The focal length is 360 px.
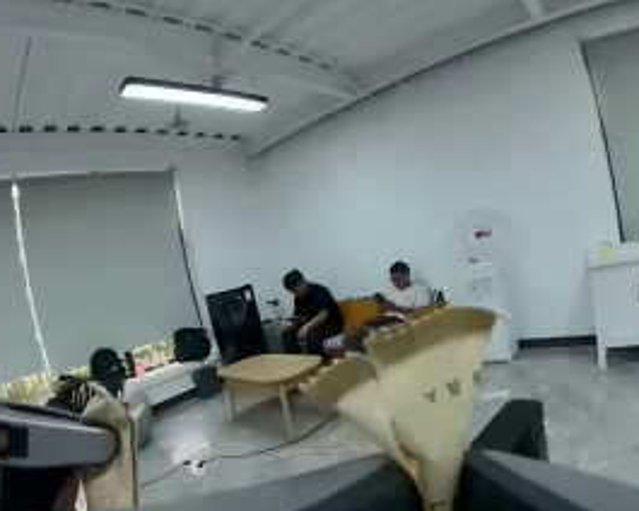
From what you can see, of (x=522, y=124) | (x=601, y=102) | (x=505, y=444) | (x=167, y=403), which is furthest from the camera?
(x=167, y=403)

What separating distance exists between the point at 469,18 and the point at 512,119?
93.8cm

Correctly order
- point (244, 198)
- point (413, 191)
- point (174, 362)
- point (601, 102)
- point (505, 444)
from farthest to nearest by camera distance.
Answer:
point (244, 198), point (174, 362), point (413, 191), point (601, 102), point (505, 444)

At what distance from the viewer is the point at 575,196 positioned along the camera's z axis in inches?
91.51

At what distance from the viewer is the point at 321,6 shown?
2385 millimetres

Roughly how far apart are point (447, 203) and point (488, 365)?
4.881ft

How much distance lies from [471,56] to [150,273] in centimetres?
396.1

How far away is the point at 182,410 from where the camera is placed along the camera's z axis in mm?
3593

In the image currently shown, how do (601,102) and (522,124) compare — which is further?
(522,124)

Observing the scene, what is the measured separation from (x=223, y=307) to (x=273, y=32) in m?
2.659

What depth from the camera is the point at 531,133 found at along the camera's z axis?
99.40 inches

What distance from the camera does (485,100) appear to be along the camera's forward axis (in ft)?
9.091

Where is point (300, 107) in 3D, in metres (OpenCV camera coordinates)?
(-0.273, -1.675, 4.140)

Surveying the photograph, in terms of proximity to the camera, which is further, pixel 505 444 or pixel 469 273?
pixel 469 273

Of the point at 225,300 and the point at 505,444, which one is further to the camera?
the point at 225,300

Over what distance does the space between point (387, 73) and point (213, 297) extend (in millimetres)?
2866

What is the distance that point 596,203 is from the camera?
2206 millimetres

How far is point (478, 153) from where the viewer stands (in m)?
2.869

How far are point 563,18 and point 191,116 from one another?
12.127 feet

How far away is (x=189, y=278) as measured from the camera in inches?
176.46

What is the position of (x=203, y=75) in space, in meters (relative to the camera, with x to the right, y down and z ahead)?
(-1.069, -1.540, 3.156)

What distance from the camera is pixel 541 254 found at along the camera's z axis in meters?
2.559

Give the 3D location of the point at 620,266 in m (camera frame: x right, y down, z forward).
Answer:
(1.853, 0.049, 1.748)
